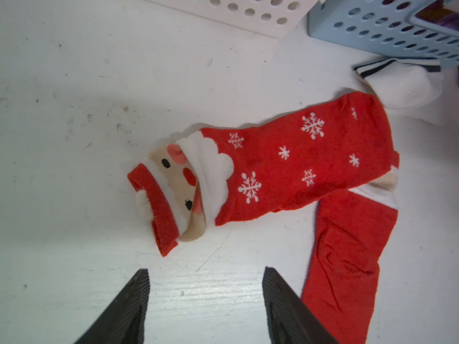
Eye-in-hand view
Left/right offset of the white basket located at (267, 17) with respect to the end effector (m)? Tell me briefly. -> Roughly 0.051 m right for the white basket located at (267, 17).
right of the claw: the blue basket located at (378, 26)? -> yep
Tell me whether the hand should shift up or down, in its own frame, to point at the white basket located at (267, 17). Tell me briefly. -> It's up.
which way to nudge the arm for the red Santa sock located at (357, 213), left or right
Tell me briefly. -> For the red Santa sock located at (357, 213), it's right.
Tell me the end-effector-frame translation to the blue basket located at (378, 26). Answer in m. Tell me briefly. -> Move 0.153 m right, 0.117 m up and 0.146 m forward.
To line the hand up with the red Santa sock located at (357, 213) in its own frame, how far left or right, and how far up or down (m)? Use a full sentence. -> It's 0.149 m right and 0.035 m down in the gripper's frame.
